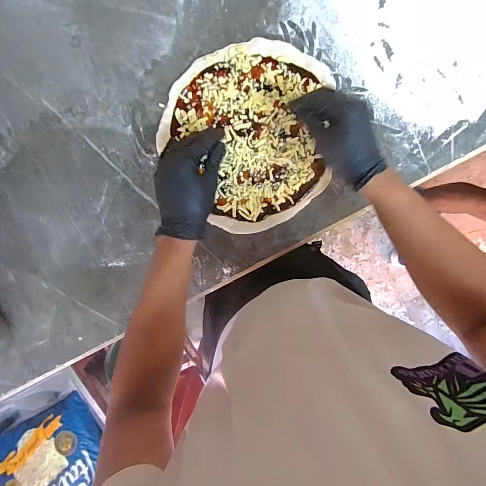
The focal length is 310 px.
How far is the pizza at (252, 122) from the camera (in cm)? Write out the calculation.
Edges: (254, 37), (254, 233)
Real size ≈ 33.3 cm
Apparent size = 233 − 37 = 196 px
Depth = focal length × real size / apparent size = 310 × 33.3 / 196 = 52.7 cm
